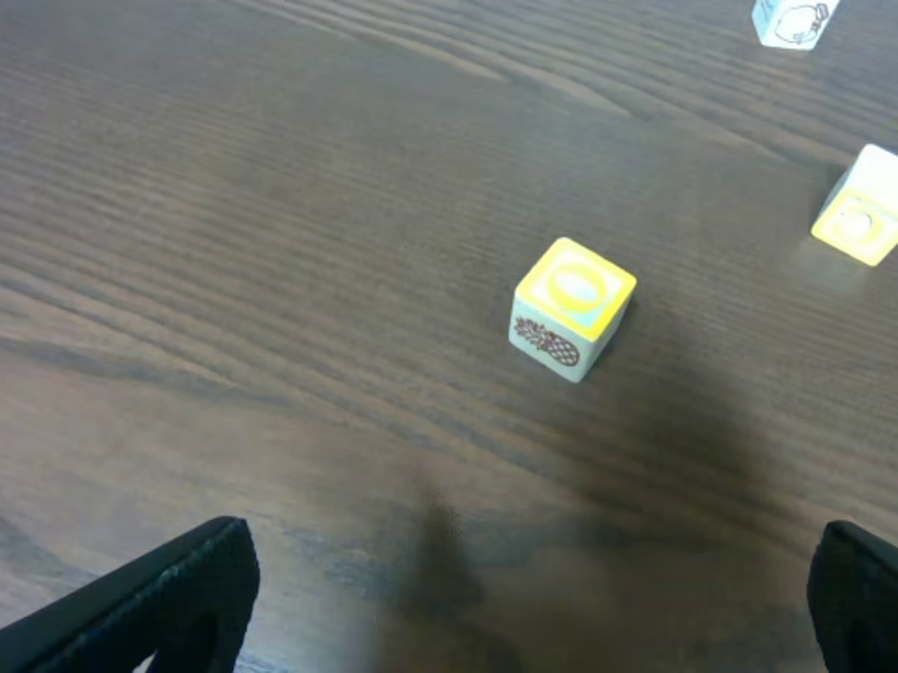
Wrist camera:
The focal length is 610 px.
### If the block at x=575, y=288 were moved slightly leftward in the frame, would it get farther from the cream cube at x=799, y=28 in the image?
yes

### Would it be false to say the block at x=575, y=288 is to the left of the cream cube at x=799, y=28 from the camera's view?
no

